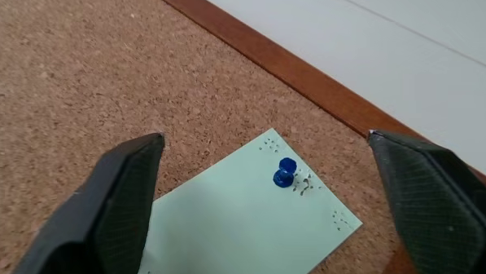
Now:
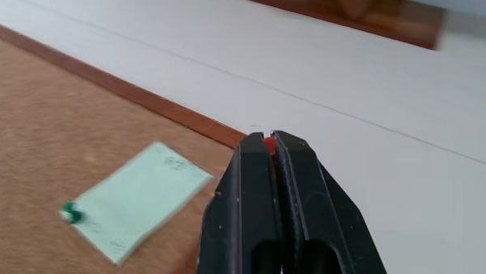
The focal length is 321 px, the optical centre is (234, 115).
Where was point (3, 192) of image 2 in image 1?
[21, 177]
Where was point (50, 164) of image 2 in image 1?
[95, 136]
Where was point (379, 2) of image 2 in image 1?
out of view
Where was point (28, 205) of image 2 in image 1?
[54, 212]
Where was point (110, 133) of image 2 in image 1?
[186, 92]
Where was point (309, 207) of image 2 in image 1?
on the gripper
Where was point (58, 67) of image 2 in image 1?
out of view
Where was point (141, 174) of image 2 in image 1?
[234, 181]
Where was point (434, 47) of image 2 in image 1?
out of view
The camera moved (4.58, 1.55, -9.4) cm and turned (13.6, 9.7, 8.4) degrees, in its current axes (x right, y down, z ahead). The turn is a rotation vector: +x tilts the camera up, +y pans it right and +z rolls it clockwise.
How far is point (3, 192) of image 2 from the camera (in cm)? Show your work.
Match in image 1: (21, 177)
Lens distortion: small
With the camera's turn undone = (21, 177) rotated by (-13.6, -9.7, -8.4) degrees = (-75, 323)
Shift in y = 323 - 192 = 131 px
Pixels from centre = 323 - 115 = 208 px
Depth = (focal length · move down - pixels from centre · move ahead) / shift = (321 · 1.55 - 208 · (-9.4)) / 131 = (497.55 - (-1955.2)) / 131 = 2452.75 / 131 = 18.7 cm
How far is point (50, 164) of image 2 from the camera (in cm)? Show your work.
Match in image 1: (95, 136)
Lens distortion: small
With the camera's turn undone = (95, 136) rotated by (-13.6, -9.7, -8.4) degrees = (26, 250)
Shift in y = 250 - 164 = 86 px
Pixels from centre = 250 - 115 = 135 px
Depth = (focal length · move down - pixels from centre · move ahead) / shift = (321 · 1.55 - 135 · (-9.4)) / 86 = (497.55 - (-1269)) / 86 = 1766.55 / 86 = 20.5 cm
